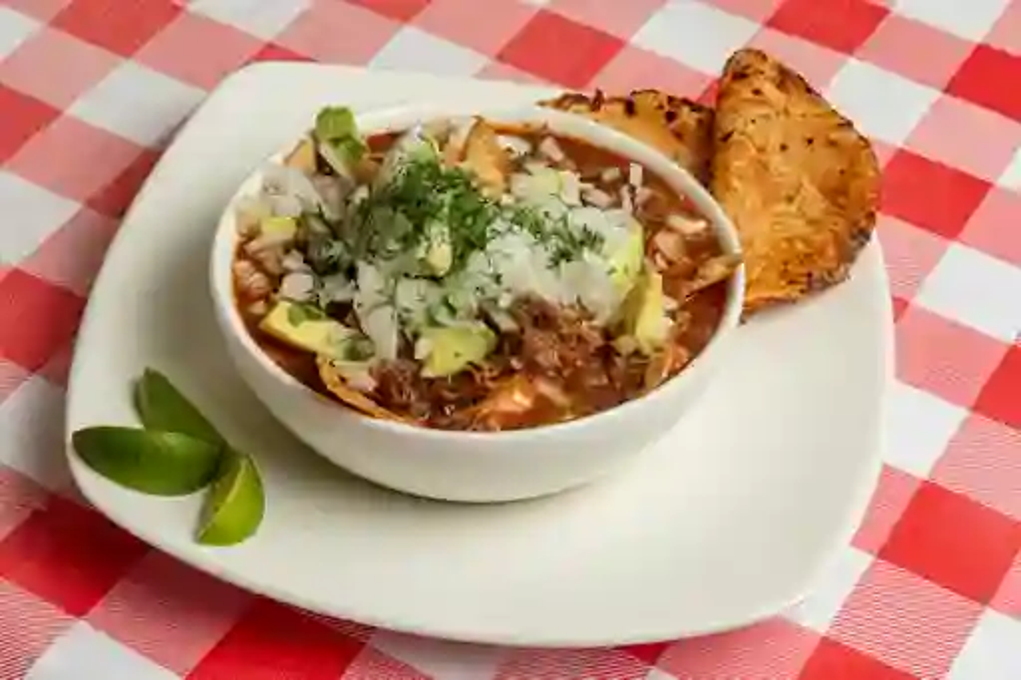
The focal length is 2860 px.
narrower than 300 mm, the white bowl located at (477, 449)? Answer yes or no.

yes

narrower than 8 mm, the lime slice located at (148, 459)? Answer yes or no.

no

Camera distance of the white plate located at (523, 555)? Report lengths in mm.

The depth is 905 mm.

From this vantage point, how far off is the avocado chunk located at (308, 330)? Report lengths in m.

The camera is 0.897 m from the avocado chunk located at (308, 330).

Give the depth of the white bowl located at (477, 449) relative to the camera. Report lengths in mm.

Close to 879 mm.

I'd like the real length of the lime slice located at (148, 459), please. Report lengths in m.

That's around 0.046 m.

